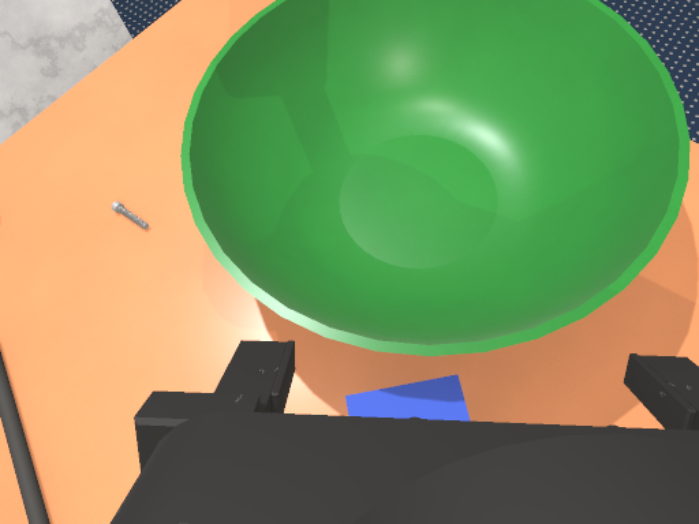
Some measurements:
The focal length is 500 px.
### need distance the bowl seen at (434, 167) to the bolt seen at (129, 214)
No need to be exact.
roughly 13 centimeters

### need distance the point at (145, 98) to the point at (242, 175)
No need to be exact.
roughly 10 centimeters

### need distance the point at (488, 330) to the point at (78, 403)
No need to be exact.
roughly 15 centimeters

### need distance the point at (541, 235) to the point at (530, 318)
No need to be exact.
roughly 5 centimeters

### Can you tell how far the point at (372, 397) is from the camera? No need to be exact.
roughly 15 centimeters

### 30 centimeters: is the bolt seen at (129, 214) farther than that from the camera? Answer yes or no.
no

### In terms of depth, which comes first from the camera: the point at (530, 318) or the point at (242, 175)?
the point at (530, 318)

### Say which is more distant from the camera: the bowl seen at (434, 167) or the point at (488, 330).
the bowl seen at (434, 167)

